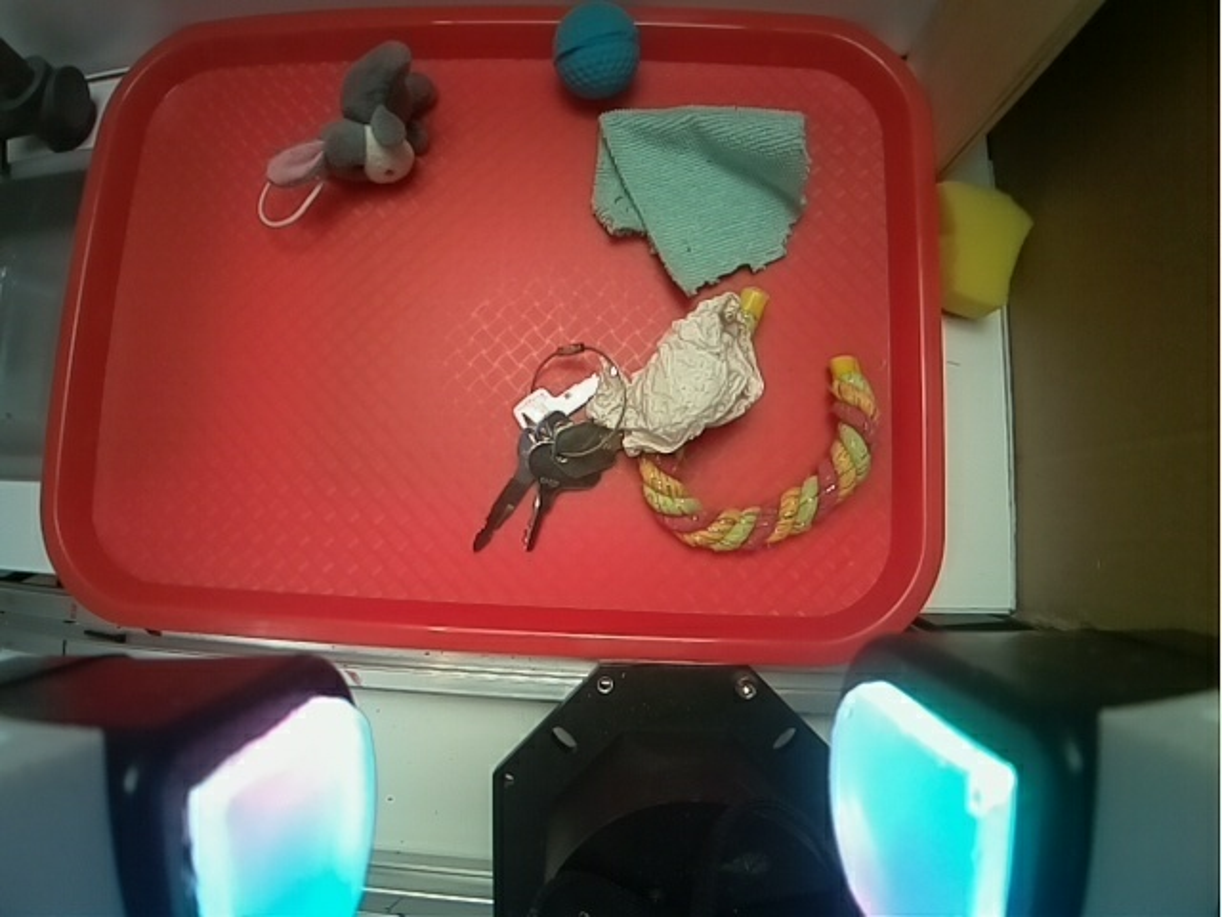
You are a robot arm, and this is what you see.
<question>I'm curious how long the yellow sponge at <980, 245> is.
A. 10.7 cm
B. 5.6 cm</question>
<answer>B</answer>
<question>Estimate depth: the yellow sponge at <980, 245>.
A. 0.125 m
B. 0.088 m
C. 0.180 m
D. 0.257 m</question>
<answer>D</answer>
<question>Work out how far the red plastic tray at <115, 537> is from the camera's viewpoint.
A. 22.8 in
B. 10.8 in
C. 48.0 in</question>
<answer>B</answer>
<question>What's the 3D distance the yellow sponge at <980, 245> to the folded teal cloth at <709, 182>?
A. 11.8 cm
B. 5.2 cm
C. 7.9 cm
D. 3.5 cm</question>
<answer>A</answer>
